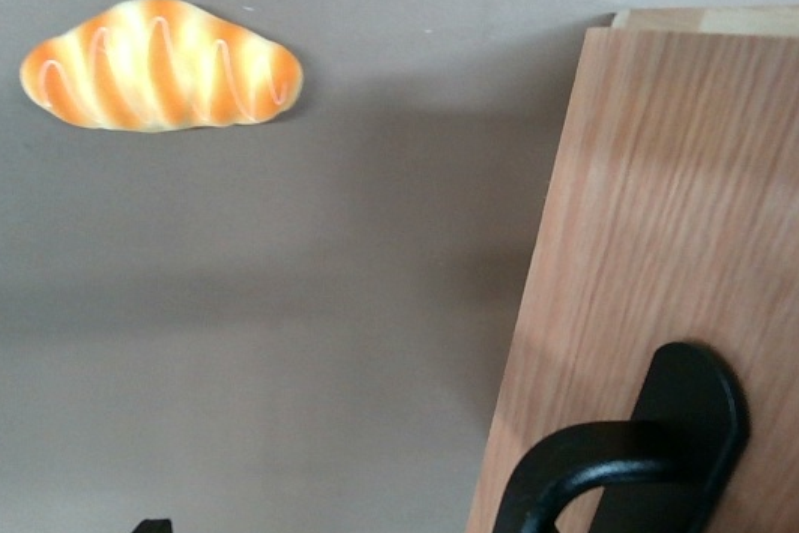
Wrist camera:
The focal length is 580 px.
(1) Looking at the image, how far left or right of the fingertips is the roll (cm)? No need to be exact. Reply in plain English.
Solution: About 10 centimeters left, I think.
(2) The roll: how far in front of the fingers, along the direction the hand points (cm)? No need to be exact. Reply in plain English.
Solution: 14 centimeters in the pointing direction.
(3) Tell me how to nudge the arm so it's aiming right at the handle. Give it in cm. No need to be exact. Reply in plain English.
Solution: That's 6 centimeters right and 3 centimeters up.
